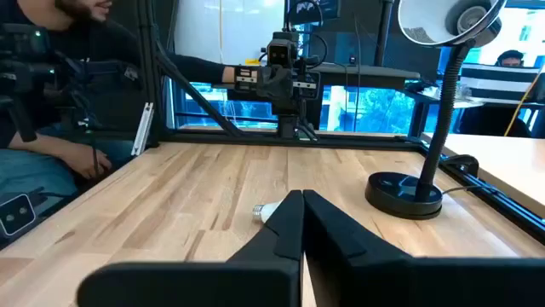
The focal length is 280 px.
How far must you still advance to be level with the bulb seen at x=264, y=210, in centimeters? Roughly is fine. 28
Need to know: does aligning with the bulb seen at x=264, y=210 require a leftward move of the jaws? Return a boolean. true
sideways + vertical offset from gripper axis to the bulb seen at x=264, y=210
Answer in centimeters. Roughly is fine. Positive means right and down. [-3, 18]
